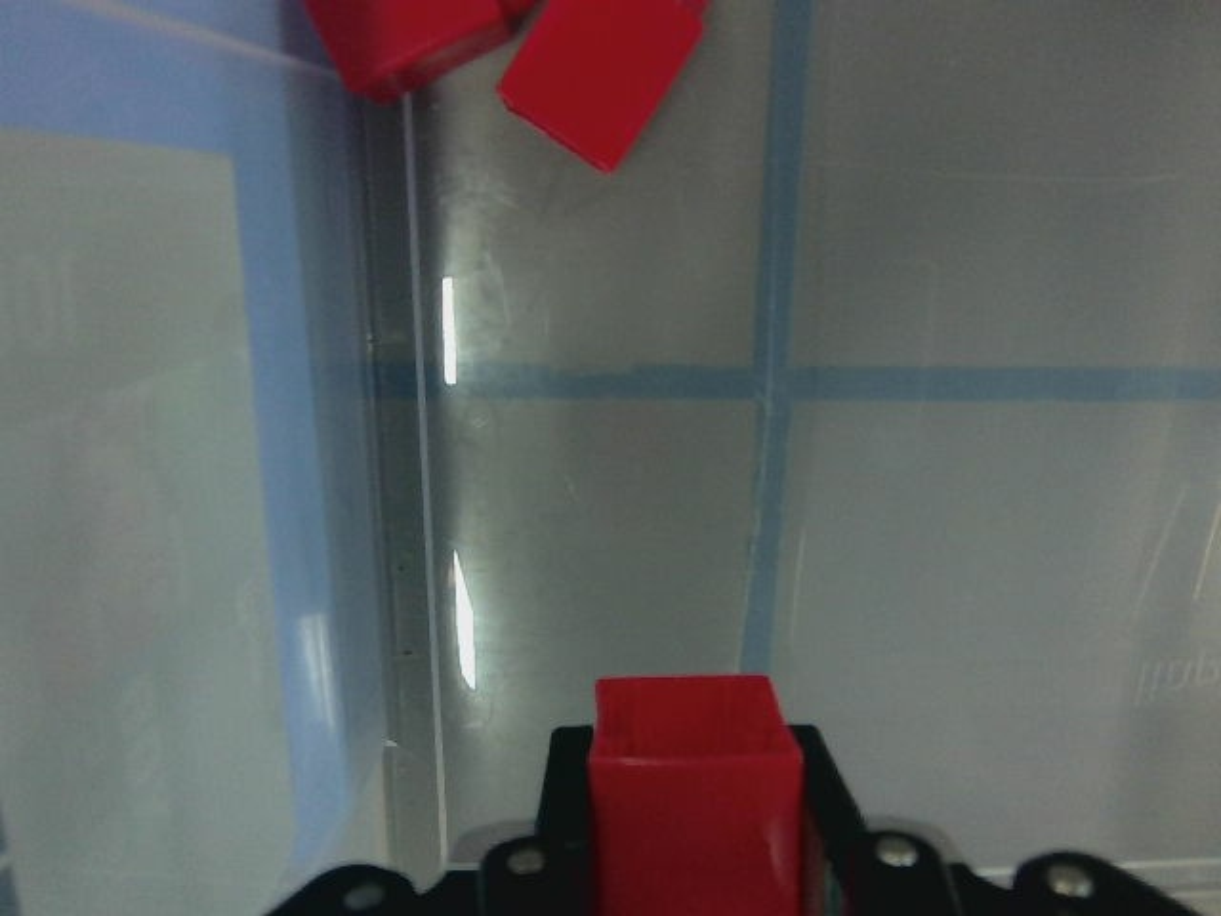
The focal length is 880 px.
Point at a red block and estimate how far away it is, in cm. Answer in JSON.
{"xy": [697, 754], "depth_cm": 13.0}
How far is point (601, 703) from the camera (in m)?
0.149
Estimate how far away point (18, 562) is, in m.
0.122
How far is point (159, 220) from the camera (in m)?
0.156
